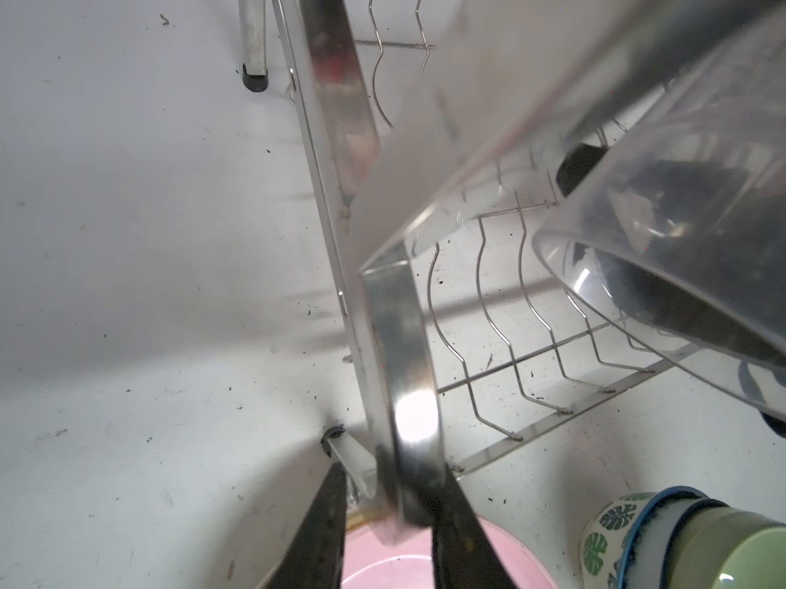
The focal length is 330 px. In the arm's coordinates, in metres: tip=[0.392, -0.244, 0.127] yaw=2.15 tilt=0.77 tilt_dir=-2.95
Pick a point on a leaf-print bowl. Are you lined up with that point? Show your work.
Leaf-print bowl: at (601, 535)
Spot straight below the gripper: (383, 478)
Error right in the picture ≈ 0.183 m
Error up in the picture ≈ -0.071 m
Picture right, in the arm's axes = (cos(yaw), sin(yaw)) = (cos(2.15), sin(2.15)) = (-0.547, 0.837)
Picture up, in the arm's axes = (-sin(yaw), cos(yaw)) = (-0.837, -0.547)
Move = error right * picture right + error up * picture up = 0.183 * (-0.547, 0.837) + (-0.071) * (-0.837, -0.547) = (-0.041, 0.192) m
Target = tip + move = (0.392, -0.244) + (-0.041, 0.192) = (0.351, -0.052) m
Length of the move = sqrt((-0.041)^2 + 0.192^2) = 0.196 m
Lined up (within 0.02 m)? 0.196 >= 0.02, so no
